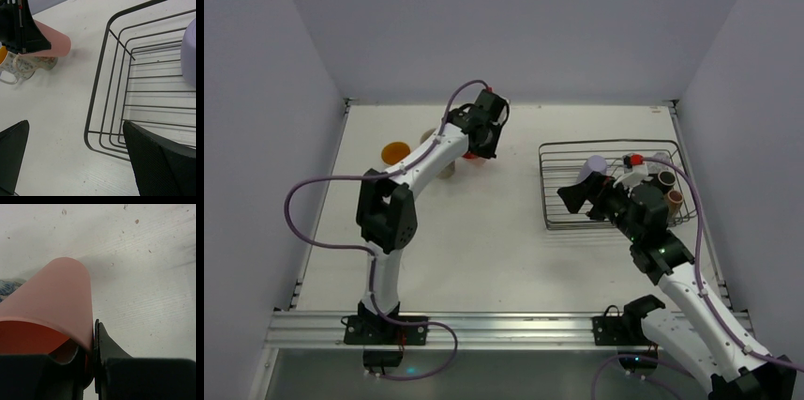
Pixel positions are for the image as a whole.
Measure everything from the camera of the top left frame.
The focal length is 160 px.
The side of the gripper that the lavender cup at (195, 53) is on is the right.
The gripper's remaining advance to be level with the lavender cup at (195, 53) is 8 cm.
